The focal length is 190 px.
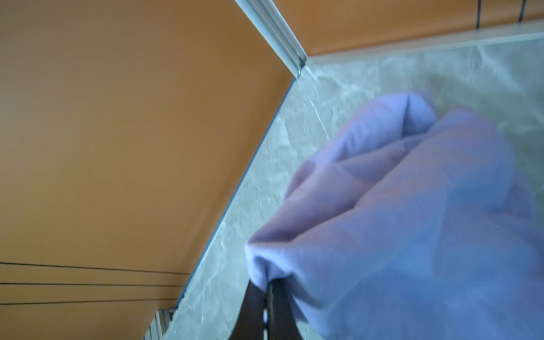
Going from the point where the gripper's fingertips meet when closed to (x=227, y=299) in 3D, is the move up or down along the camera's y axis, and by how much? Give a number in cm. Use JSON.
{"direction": "down", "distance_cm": 18.7}

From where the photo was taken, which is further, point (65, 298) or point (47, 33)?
point (65, 298)

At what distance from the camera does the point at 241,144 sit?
515 millimetres

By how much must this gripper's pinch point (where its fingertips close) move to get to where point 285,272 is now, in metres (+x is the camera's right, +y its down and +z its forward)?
(0.010, -0.007, -0.012)

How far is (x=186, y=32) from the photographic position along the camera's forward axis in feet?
1.223

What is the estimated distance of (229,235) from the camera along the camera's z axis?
0.425m

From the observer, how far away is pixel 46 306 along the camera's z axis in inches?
14.13

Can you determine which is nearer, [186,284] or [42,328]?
[42,328]

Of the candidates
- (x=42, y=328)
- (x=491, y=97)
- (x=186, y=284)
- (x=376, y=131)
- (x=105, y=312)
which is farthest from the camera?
(x=186, y=284)

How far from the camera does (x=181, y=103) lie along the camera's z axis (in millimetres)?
402

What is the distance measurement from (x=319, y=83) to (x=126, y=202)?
469mm

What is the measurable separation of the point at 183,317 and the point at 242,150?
387 millimetres

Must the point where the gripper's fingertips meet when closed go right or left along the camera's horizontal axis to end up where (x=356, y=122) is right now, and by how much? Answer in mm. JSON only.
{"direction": "right", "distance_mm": 95}

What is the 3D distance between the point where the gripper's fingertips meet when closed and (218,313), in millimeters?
353

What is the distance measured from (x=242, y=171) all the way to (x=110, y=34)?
1.204ft

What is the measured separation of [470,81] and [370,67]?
0.141 m

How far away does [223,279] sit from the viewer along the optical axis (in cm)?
38.7

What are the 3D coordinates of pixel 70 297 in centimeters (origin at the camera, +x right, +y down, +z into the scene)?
(-38.9, 24.8, 37.9)

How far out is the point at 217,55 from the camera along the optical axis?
417 millimetres

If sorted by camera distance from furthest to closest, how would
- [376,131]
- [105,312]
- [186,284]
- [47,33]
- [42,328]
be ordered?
1. [186,284]
2. [105,312]
3. [42,328]
4. [47,33]
5. [376,131]

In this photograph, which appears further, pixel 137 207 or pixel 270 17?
pixel 270 17

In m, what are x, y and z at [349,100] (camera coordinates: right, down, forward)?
(0.151, -0.110, 0.345)

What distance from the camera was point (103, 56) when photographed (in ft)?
1.035

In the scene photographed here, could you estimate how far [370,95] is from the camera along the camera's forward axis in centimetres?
31.9

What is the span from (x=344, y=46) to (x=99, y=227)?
619mm

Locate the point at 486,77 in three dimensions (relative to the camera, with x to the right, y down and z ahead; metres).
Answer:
(0.261, -0.096, 0.226)

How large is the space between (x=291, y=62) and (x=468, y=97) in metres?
0.384
